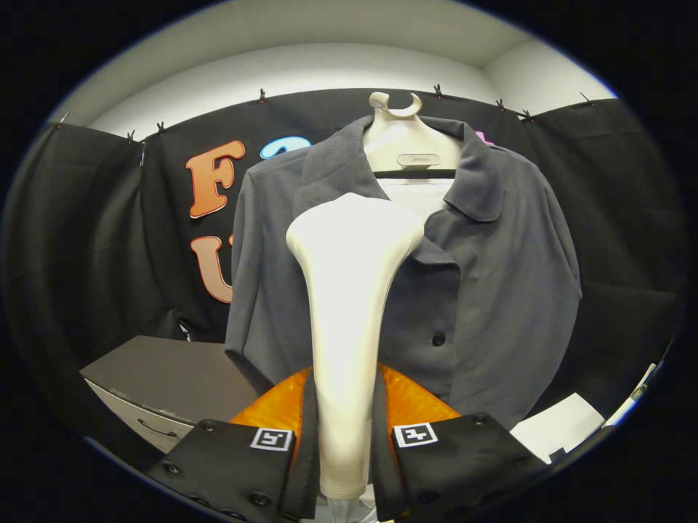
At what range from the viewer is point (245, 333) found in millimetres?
206

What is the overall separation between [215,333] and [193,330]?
0.153 metres

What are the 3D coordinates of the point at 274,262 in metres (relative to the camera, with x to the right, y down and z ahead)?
(-0.077, 0.001, 0.239)

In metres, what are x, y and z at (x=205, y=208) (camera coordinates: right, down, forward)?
(-0.629, -0.274, 0.891)

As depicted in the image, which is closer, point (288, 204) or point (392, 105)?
point (288, 204)

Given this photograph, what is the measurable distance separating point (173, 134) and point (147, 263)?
80.4 cm

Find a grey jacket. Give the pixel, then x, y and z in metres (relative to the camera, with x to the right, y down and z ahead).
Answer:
[497,276], at (0.173, 0.018, 0.238)

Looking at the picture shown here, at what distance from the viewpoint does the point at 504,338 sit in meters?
0.239

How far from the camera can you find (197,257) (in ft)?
3.090

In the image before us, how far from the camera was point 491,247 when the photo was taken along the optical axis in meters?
0.238

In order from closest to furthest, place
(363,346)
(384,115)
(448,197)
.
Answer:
1. (363,346)
2. (448,197)
3. (384,115)

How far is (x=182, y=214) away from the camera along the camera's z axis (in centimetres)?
89.8

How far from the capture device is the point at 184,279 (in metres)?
0.990

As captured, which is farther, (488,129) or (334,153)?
(488,129)

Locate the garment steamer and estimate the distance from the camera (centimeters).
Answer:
(349, 319), 11.9 centimeters

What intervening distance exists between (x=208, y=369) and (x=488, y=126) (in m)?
1.511

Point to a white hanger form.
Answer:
(408,142)

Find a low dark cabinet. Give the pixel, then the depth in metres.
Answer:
[163, 378], 0.329 metres

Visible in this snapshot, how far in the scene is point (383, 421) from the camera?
0.239 feet

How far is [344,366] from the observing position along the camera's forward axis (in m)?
0.110

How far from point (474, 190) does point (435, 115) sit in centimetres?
95.6
